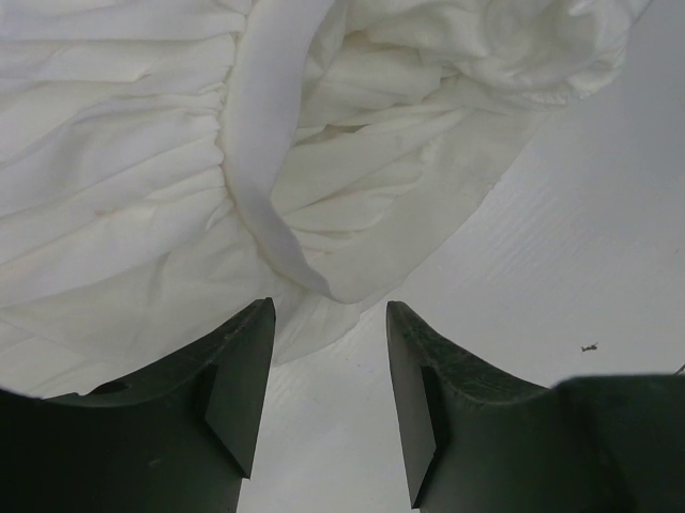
[INFO] deeper of the spot at pixel 395,39 and the spot at pixel 204,77: the spot at pixel 395,39
[INFO] the spot at pixel 228,143 camera distance: 14 cm
[INFO] distance from camera to the spot at pixel 567,335: 27 cm
[INFO] closest between the spot at pixel 384,271 and the spot at pixel 295,109: the spot at pixel 295,109
[INFO] measured depth of the spot at pixel 551,50: 15 cm
[INFO] est. distance the spot at pixel 295,109 to the spot at pixel 204,77: 4 cm
[INFO] the spot at pixel 384,271 to the spot at pixel 567,335 straight line: 15 cm
